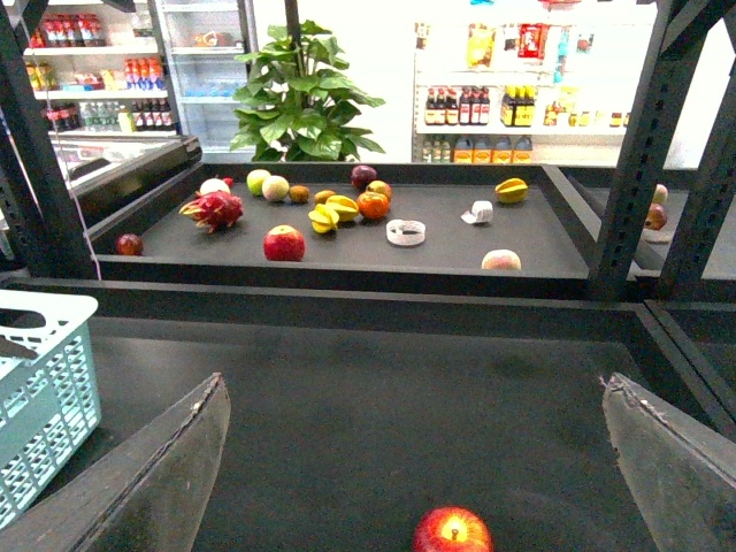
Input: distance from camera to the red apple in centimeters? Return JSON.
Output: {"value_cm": 44}
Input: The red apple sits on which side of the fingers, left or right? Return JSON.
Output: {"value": "right"}
